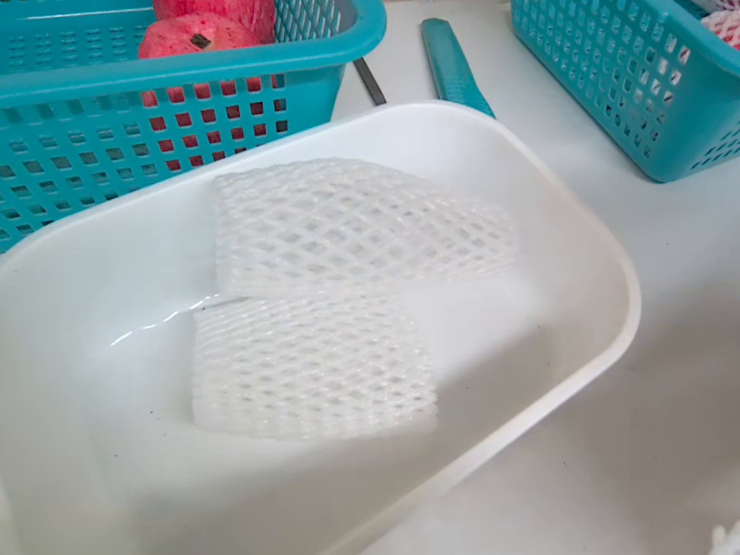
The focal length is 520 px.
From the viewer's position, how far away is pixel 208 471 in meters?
0.22

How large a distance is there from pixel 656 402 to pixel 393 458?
0.14 meters

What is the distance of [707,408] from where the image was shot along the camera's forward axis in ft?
0.80

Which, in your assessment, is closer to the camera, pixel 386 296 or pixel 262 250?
pixel 262 250

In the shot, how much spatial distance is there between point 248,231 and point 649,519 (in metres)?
0.22

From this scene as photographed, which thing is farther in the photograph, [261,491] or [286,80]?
[286,80]

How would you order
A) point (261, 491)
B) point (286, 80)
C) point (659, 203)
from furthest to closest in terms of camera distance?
1. point (659, 203)
2. point (286, 80)
3. point (261, 491)

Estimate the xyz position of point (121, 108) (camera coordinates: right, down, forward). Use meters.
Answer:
(-0.097, -0.062, 0.227)

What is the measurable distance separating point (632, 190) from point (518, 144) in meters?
0.13

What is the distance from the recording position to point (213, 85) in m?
0.23

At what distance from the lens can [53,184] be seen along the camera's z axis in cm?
25.5

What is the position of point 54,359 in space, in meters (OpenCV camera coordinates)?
(-0.132, 0.034, 0.235)

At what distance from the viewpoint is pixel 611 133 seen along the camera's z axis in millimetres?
354

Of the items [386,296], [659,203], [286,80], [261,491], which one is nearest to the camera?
[261,491]

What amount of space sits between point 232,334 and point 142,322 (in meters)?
0.04

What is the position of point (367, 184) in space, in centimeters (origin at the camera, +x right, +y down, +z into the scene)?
(0.0, -3.9, 24.7)

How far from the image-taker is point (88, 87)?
7.98 inches

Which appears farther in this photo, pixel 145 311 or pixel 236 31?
pixel 236 31

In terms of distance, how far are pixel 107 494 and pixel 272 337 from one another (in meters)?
0.09

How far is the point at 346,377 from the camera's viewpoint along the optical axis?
244 mm

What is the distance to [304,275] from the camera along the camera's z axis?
25.5 cm

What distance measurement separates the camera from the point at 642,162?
0.34 metres

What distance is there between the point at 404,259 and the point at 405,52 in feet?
0.70
